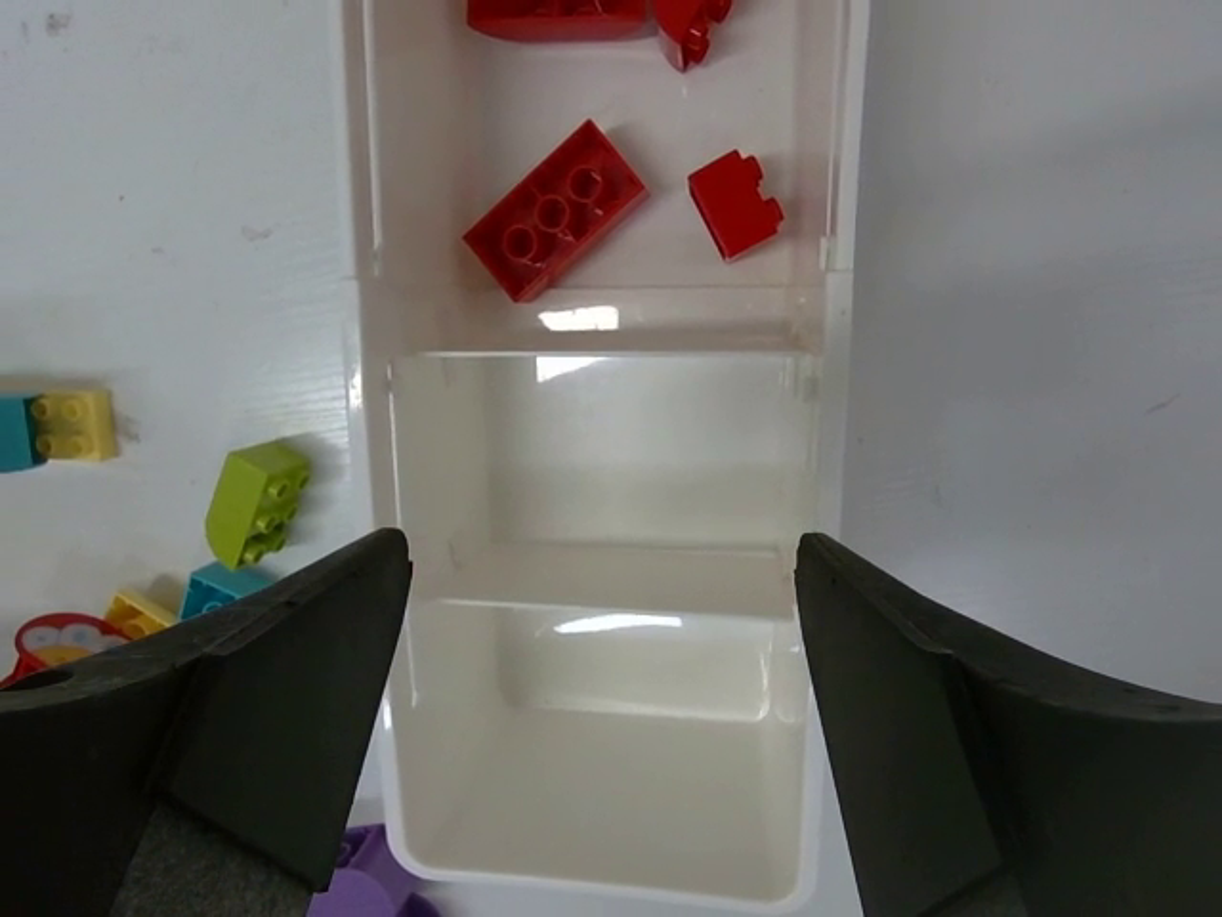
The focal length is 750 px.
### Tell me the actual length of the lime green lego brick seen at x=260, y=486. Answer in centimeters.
About 5.6 centimeters.

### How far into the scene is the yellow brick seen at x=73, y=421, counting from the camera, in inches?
It's 13.0 inches away.

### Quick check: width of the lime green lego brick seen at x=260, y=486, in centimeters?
About 3.2 centimeters across.

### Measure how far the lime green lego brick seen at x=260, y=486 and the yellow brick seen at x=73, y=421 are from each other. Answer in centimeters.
10.5 centimeters

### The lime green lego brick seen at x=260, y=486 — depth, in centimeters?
It's 30.2 centimeters away.

